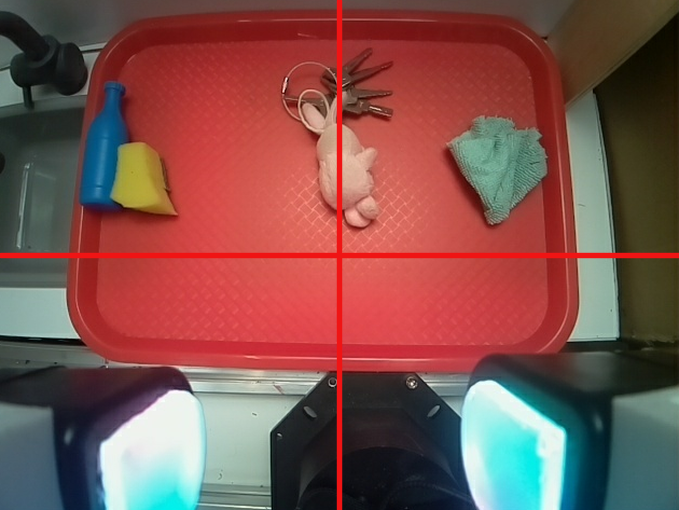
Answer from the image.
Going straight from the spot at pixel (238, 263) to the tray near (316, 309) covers 2.9 in.
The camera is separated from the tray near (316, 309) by 11.4 in.
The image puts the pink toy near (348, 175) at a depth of 11.0 in.
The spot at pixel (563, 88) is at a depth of 12.4 in.
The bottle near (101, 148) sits 10.6 in from the camera.
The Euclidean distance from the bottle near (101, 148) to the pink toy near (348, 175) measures 7.9 in.
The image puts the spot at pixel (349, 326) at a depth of 11.4 in.
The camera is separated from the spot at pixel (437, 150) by 12.2 in.
